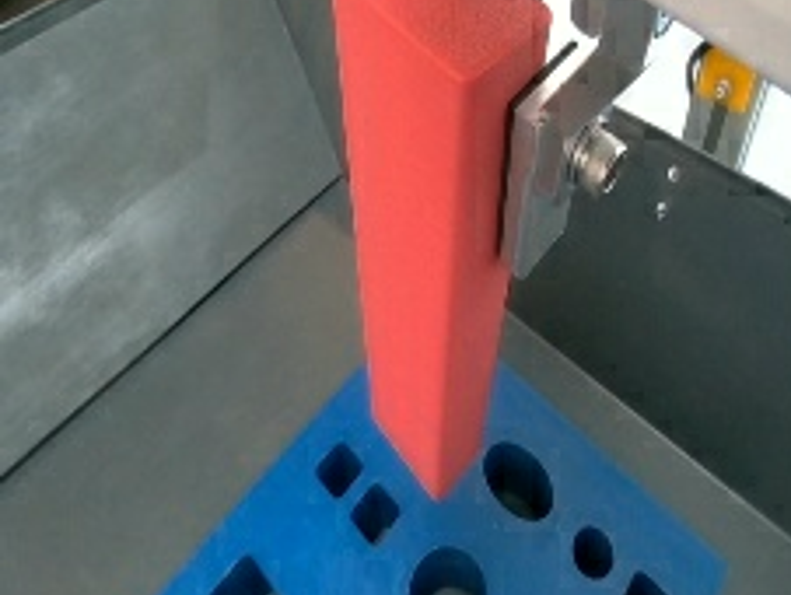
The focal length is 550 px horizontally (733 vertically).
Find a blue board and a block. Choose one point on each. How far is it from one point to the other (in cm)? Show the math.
Blue board: pixel (337, 593), depth ≈ 29.8 cm
Block: pixel (435, 43), depth ≈ 10.4 cm
Offset in the image plane ≈ 17.2 cm
Depth offset = 29.8 - 10.4 = 19.4 cm
Straight-line distance = √(offset in the image plane² + depth offset²) = √(17.2² + 19.4²) = 25.9 cm
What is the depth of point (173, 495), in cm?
38.7
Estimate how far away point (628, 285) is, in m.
0.377
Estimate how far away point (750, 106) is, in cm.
34.9
